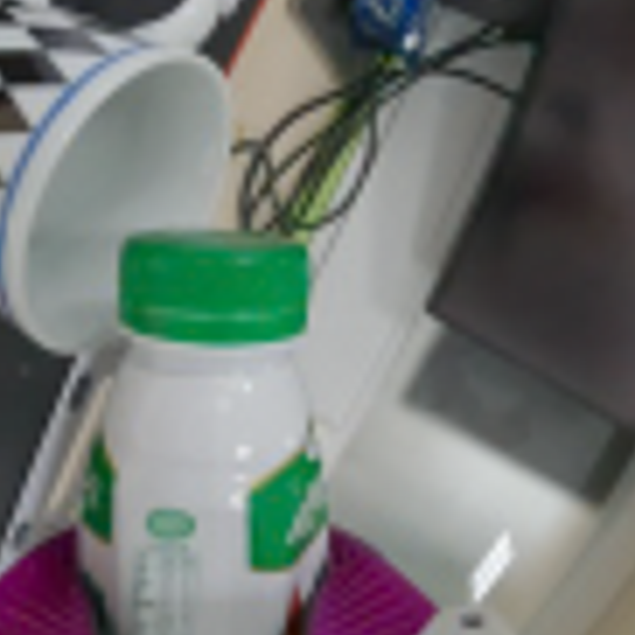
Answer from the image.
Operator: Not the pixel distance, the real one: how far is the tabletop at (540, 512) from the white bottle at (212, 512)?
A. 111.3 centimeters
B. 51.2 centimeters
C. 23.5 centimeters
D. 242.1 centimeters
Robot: B
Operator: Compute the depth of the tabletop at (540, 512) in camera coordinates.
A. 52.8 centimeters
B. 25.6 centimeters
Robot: A
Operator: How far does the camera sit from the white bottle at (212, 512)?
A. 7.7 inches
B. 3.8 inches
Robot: B
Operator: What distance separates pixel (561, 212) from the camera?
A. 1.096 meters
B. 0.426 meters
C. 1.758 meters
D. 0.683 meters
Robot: B
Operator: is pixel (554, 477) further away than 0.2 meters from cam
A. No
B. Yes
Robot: B
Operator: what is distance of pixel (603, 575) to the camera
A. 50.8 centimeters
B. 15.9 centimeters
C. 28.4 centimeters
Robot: A
